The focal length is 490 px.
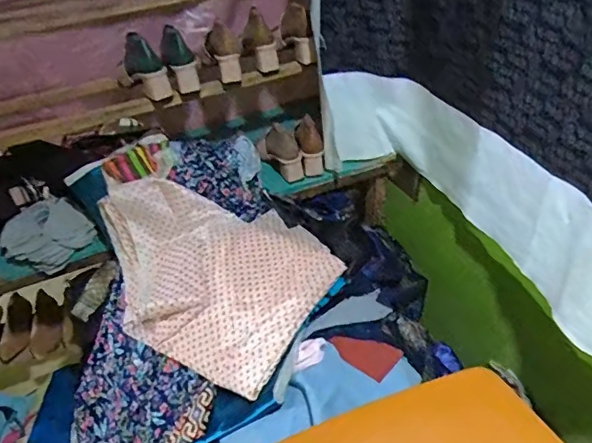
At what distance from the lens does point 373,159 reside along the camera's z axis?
121.7 cm

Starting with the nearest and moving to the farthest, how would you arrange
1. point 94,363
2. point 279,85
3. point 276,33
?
point 94,363 < point 276,33 < point 279,85

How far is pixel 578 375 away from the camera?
107.4 cm

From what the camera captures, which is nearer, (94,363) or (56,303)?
(94,363)

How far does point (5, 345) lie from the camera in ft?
4.33

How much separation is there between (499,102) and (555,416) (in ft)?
2.39

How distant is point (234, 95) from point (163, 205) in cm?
50.0

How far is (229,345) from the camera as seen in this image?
85.6 centimetres

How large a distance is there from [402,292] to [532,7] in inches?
24.25

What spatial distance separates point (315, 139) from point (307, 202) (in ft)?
0.54

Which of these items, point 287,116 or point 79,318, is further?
point 287,116

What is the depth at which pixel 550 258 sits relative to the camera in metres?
0.83

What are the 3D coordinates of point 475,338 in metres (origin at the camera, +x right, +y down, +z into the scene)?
(0.450, 0.294, 1.231)

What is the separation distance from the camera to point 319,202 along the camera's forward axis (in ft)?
4.07

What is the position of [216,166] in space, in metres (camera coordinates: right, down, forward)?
(-0.169, -0.117, 1.038)

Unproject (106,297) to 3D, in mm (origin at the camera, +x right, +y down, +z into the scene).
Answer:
(-416, 168, 1074)

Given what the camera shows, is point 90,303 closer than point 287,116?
Yes

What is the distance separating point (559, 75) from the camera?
74.3cm

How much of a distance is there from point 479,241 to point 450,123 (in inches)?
11.87

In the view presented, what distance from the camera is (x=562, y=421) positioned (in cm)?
109.4

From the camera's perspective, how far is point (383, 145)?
1.21 meters

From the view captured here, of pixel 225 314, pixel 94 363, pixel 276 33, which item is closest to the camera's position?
pixel 225 314

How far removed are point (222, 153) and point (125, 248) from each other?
0.29m
